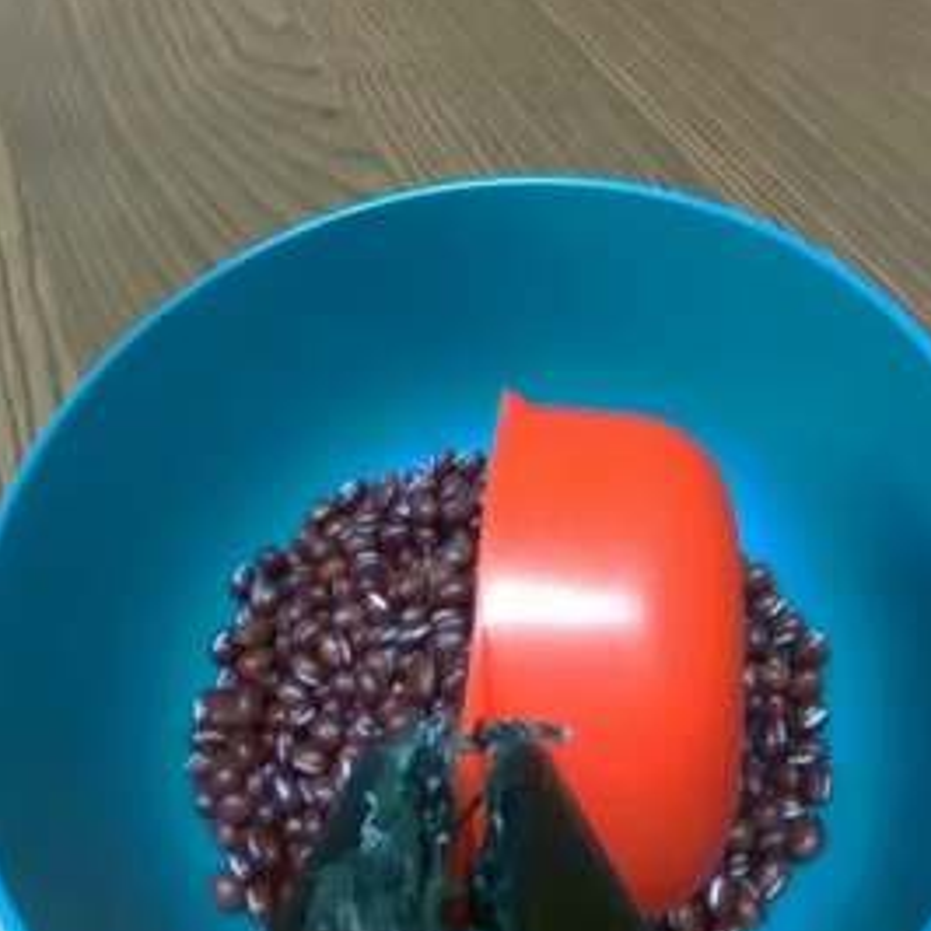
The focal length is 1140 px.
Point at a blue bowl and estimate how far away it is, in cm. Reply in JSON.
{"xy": [603, 295], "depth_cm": 23.6}
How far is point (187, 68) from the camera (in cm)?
45.2
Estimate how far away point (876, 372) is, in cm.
19.9
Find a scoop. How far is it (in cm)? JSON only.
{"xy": [610, 614], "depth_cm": 12.5}
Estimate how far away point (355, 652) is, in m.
0.22
